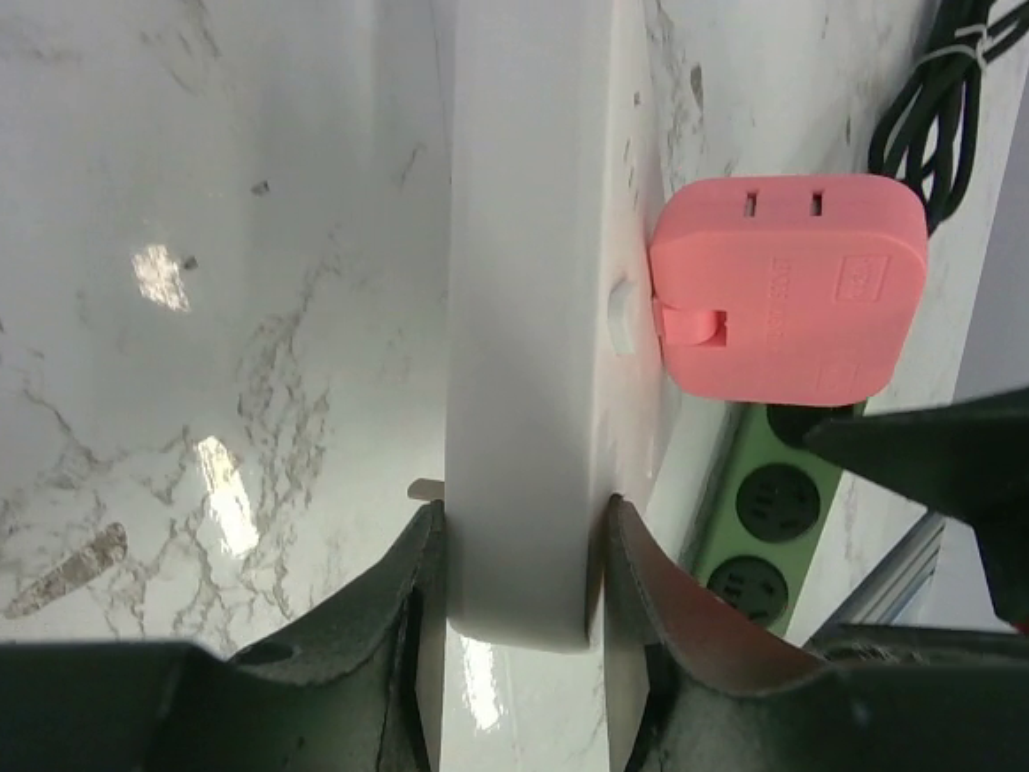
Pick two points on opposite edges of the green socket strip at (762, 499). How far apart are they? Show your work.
True size: about 5.1 cm
Edges: (714, 483), (822, 521)
Apparent size = sqrt((822 - 714)^2 + (521 - 483)^2) = 114 px
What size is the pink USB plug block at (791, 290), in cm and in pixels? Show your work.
True size: about 5.6 cm
Edges: (654, 290), (921, 290)
Apparent size = 921 - 654 = 267 px
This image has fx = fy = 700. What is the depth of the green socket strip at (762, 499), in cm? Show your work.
Depth = focal length * true size / apparent size = 700 * 5.1 / 114 = 31.3 cm
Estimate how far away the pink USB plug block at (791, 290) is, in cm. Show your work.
Depth = focal length * true size / apparent size = 700 * 5.6 / 267 = 14.7 cm
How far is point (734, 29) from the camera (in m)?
0.250
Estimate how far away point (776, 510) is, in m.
0.315
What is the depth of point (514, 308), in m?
0.125
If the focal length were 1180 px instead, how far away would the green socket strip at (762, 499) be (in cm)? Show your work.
Depth = focal length * true size / apparent size = 1180 * 5.1 / 114 = 52.8 cm
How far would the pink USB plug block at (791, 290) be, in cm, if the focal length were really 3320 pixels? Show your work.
Depth = focal length * true size / apparent size = 3320 * 5.6 / 267 = 69.6 cm
